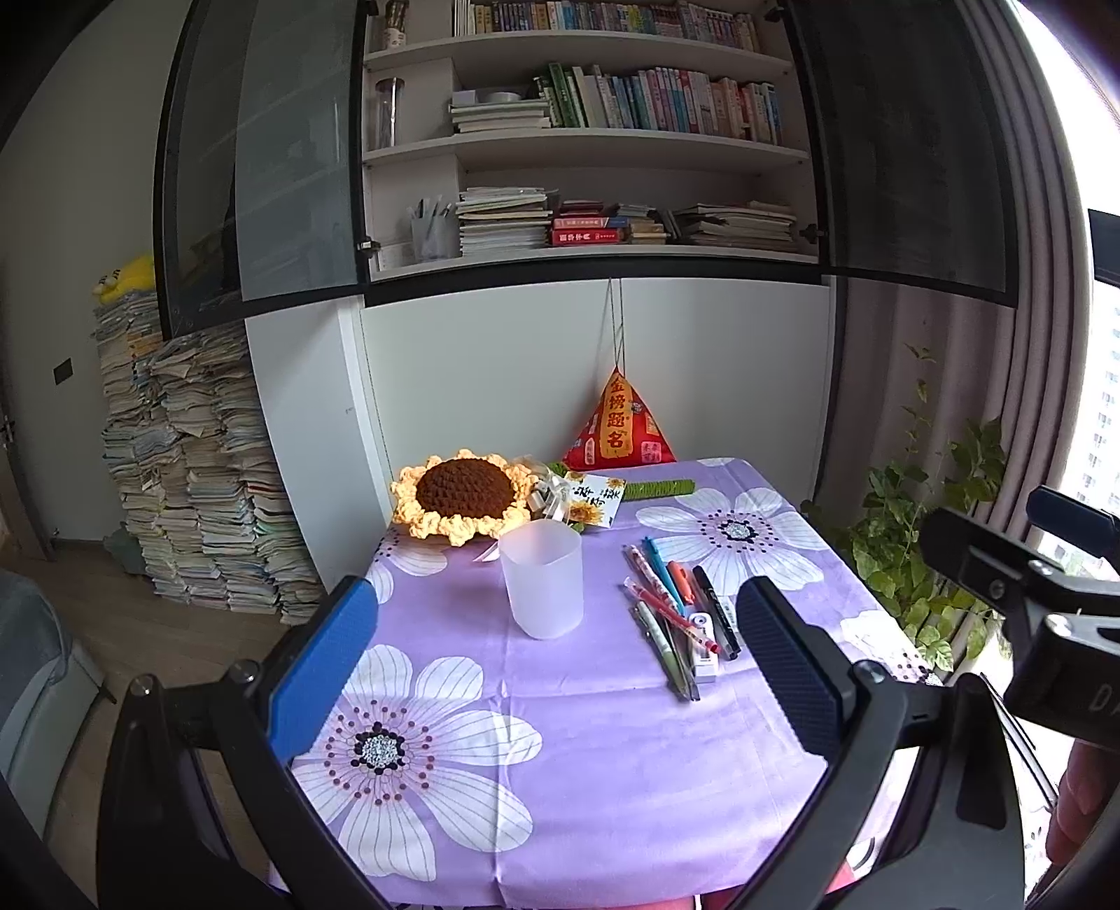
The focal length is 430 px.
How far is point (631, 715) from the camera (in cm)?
30.4
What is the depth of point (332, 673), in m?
0.080
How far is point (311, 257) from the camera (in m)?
0.680
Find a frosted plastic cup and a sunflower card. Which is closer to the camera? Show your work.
Frosted plastic cup: at (542, 573), depth ≈ 35.7 cm
Sunflower card: at (593, 497), depth ≈ 58.7 cm
Comparison: 35.7 < 58.7
Closer to the camera: frosted plastic cup
